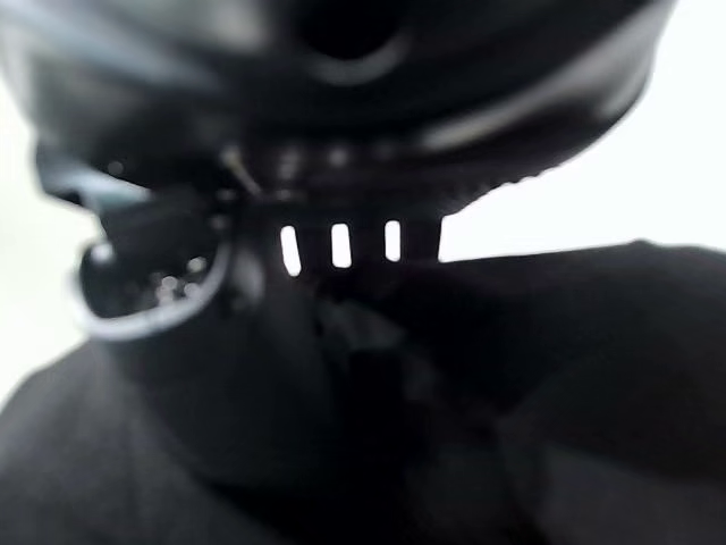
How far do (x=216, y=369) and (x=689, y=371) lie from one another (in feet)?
0.34

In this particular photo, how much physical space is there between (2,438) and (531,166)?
140mm

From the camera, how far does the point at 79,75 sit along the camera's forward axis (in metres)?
0.05

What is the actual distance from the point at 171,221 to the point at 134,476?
0.06 meters

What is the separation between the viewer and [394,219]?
0.10 meters

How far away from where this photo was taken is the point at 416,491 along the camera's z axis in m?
0.07

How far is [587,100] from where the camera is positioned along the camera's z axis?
65mm

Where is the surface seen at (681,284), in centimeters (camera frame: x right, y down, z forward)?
(8.3, 0.0, 8.9)

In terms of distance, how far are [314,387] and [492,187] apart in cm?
6.4

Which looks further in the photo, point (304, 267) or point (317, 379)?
point (304, 267)

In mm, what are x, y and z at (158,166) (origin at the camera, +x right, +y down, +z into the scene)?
(-40, -23, 68)

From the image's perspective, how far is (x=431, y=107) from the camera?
61 millimetres

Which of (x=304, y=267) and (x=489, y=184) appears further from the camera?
(x=304, y=267)

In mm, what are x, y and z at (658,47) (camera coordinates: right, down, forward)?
(53, -43, 61)

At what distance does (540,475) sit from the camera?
0.231 feet

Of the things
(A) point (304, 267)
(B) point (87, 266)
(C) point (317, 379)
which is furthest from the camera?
(A) point (304, 267)

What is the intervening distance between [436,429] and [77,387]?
91 millimetres

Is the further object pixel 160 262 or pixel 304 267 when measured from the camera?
pixel 304 267

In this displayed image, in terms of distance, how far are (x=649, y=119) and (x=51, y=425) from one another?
0.28 meters

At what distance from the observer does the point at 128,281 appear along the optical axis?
7.3 cm

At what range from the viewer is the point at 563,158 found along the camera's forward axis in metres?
0.08

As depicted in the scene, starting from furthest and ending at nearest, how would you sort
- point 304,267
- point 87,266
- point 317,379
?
point 304,267, point 317,379, point 87,266

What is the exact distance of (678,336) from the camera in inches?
3.17
